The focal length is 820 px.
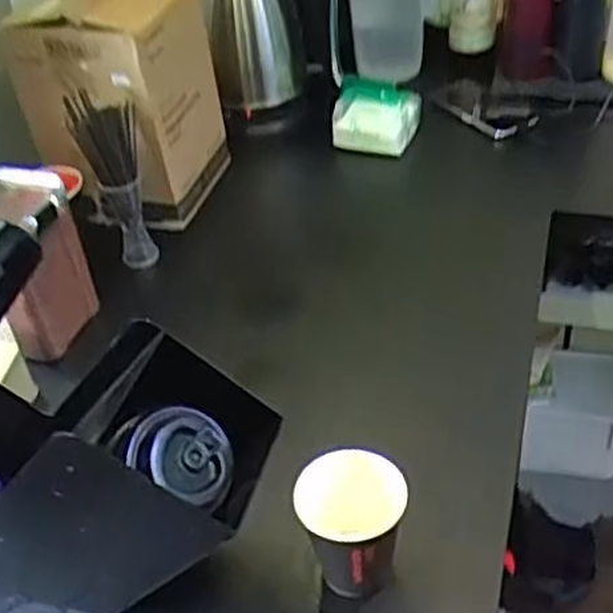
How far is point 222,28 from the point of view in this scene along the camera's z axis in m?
1.07

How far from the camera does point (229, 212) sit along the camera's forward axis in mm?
1241

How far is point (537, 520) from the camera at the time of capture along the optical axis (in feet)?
5.69

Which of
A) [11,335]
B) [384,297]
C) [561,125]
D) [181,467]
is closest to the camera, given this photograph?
[181,467]

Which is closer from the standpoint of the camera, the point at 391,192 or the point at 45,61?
the point at 45,61

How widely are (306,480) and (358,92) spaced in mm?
620

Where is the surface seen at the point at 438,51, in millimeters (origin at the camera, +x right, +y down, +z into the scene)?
(200, -386, 1237)

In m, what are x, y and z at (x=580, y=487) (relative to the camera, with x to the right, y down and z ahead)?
(0.603, 0.398, 1.755)

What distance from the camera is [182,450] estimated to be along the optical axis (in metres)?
0.53

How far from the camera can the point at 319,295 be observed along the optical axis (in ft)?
4.32

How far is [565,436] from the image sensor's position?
1712 mm

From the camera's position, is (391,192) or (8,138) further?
(391,192)

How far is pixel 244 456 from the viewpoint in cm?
57.6

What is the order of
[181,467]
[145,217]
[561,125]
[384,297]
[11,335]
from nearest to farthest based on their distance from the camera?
[181,467] → [11,335] → [145,217] → [561,125] → [384,297]

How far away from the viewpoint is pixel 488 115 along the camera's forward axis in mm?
1093

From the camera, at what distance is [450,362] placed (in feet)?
4.55

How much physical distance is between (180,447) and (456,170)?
688 millimetres

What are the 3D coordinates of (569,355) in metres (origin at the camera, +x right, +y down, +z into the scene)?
(0.567, 0.106, 1.727)

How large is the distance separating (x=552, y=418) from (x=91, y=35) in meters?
1.24

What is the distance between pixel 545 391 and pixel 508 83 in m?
0.78

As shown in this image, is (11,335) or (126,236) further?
(126,236)

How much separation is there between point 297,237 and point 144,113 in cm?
40.4

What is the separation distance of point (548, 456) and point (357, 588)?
124.7 cm
